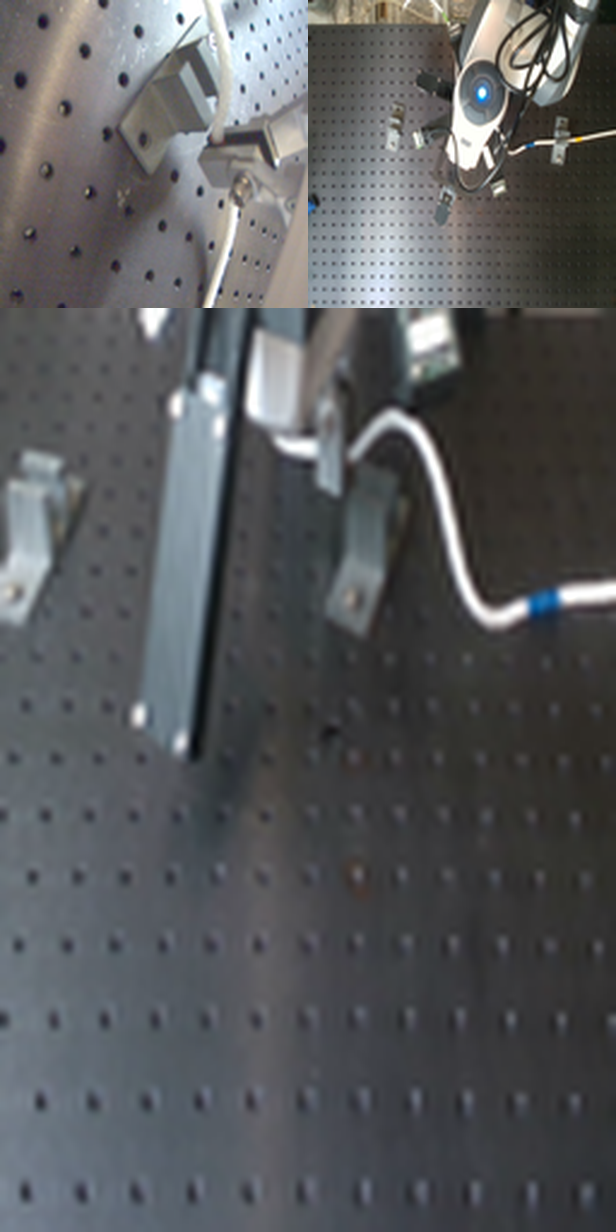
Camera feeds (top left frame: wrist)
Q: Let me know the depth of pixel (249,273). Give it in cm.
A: approximately 21.0 cm
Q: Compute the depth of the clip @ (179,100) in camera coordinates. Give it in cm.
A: approximately 13.1 cm
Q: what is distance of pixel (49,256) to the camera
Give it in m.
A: approximately 0.110 m
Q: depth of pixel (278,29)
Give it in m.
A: approximately 0.235 m
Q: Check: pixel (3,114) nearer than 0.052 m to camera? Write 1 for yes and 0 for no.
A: 0
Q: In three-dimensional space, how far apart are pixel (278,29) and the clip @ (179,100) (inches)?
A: approximately 6.9 in
